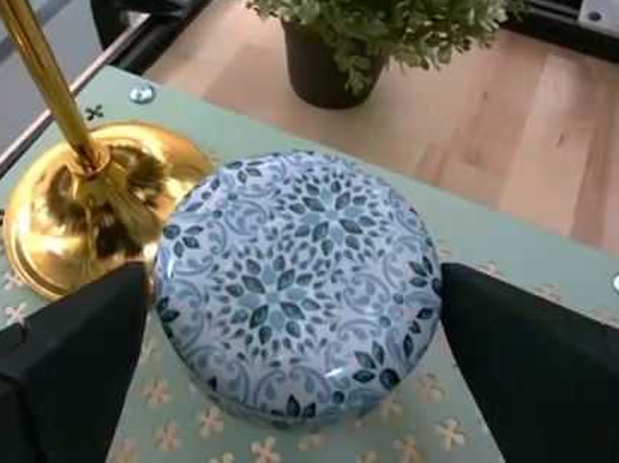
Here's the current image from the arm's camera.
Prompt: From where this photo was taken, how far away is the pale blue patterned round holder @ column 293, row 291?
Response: About 0.095 metres.

